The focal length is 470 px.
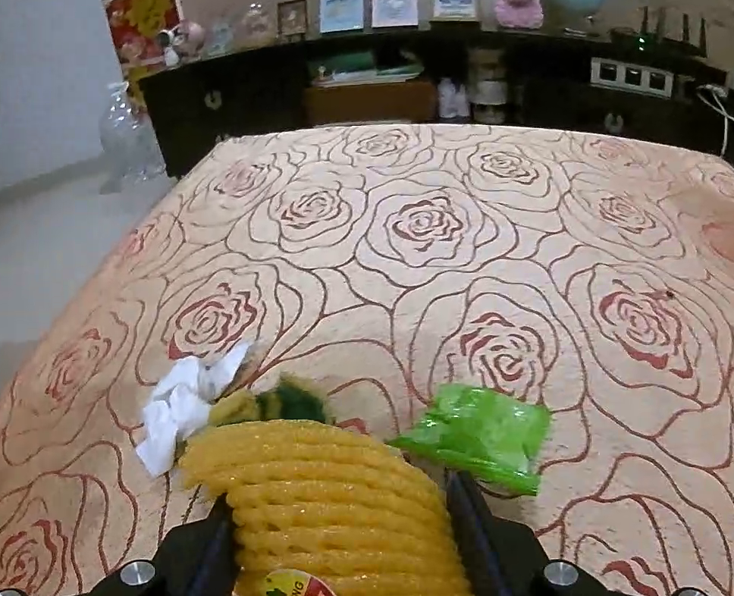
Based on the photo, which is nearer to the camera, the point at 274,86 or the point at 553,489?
the point at 553,489

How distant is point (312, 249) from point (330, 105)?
109.6cm

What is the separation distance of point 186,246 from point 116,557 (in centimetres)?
25.5

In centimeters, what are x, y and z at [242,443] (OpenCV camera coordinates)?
(-2.9, 3.3, 10.2)

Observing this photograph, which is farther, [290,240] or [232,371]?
[290,240]

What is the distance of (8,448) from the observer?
209 mm

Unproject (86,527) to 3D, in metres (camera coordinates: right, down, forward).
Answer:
(-0.130, 0.101, 0.169)

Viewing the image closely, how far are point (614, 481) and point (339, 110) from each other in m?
1.302

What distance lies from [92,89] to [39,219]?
63.6 cm

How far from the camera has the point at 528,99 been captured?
42.70 inches

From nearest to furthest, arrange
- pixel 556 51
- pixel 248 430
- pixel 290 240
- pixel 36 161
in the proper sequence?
pixel 248 430 < pixel 290 240 < pixel 556 51 < pixel 36 161

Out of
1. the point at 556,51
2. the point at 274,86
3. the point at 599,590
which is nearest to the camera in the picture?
the point at 599,590

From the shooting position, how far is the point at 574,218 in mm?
335

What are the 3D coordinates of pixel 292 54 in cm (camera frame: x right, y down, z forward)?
(-19.9, -69.3, 118.3)

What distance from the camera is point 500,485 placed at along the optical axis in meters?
0.173

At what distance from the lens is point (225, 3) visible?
1.449 metres

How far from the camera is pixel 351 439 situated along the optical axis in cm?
10.2

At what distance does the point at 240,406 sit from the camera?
0.179 meters

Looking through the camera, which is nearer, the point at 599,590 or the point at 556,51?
the point at 599,590

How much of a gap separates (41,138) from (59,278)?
1270mm

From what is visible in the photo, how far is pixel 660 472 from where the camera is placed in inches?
6.52

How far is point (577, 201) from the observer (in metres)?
0.357

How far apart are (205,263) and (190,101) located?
1.174m
